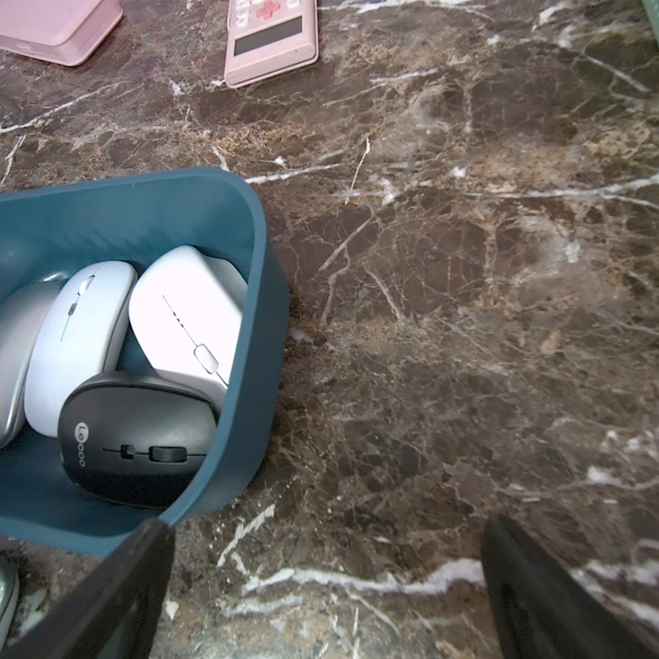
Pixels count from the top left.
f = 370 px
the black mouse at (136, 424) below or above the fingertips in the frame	above
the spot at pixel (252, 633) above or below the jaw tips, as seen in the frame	below
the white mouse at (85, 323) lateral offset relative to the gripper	left: 15 centimetres
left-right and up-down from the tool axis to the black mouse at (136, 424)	left: 9 centimetres / down: 3 centimetres
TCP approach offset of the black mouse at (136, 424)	7 centimetres
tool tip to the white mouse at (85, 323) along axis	14 centimetres
